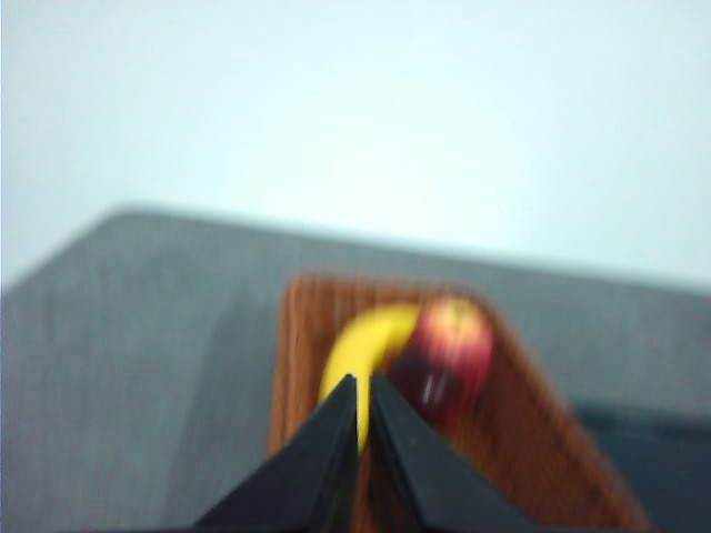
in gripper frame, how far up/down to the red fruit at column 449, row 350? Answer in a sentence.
The up/down offset of the red fruit at column 449, row 350 from the tool axis, in the tool frame, is 12.0 centimeters down.
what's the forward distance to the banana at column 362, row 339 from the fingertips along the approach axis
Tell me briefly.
26.0 centimeters from the fingertips.
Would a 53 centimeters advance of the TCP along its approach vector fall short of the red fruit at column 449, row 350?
no
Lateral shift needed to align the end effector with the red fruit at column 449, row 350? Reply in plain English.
Roughly 6.3 centimeters right for the red fruit at column 449, row 350.
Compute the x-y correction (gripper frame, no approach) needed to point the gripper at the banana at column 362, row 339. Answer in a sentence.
The in-plane displacement from the gripper axis to the banana at column 362, row 339 amounts to 0.2 centimeters left and 12.8 centimeters down.
